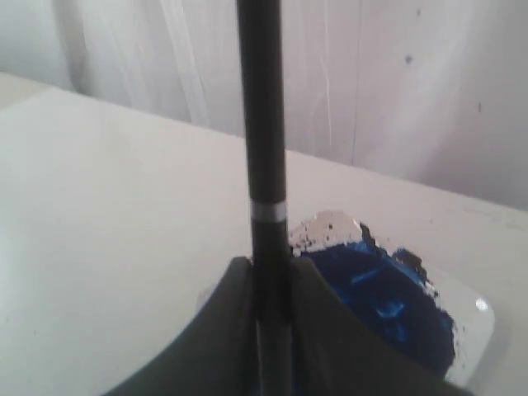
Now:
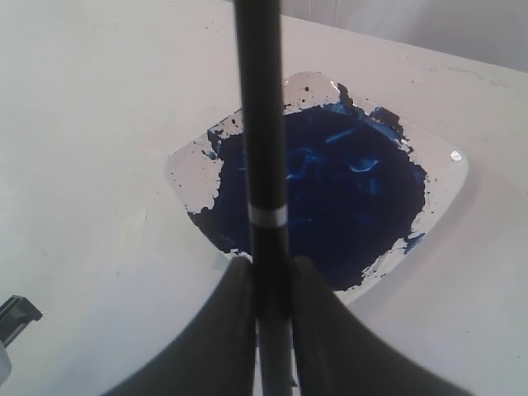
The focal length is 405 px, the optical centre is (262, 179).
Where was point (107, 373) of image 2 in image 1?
out of view
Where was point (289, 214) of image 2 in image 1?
hidden
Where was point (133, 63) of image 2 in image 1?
[169, 196]
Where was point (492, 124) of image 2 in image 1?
[513, 270]
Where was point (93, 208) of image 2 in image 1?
[121, 343]
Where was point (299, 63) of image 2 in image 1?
[322, 202]
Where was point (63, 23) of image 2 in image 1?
[110, 156]
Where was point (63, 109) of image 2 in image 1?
[102, 238]
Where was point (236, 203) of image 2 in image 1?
hidden
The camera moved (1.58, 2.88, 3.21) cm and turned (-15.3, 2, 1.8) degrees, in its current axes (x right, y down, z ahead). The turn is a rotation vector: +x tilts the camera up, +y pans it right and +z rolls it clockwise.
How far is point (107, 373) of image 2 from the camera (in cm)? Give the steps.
In image 1: out of view, so can't triangulate
Depth ≈ 31.8 cm
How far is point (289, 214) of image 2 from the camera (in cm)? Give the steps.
In image 1: hidden, so can't triangulate
Depth ≈ 39.7 cm
